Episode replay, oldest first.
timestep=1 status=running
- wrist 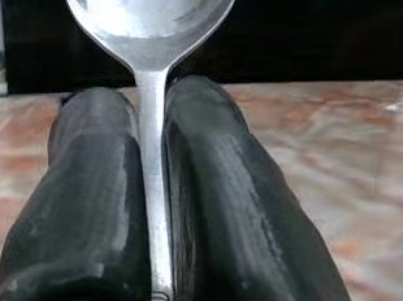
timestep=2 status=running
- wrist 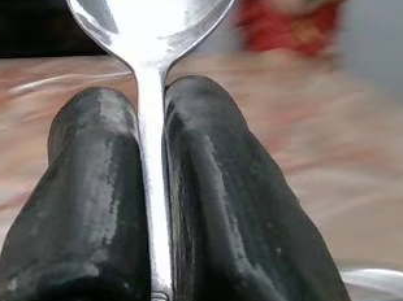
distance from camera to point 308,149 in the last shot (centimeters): 53.1
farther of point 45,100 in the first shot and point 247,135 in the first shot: point 45,100 in the first shot
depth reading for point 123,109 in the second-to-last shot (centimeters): 8.9
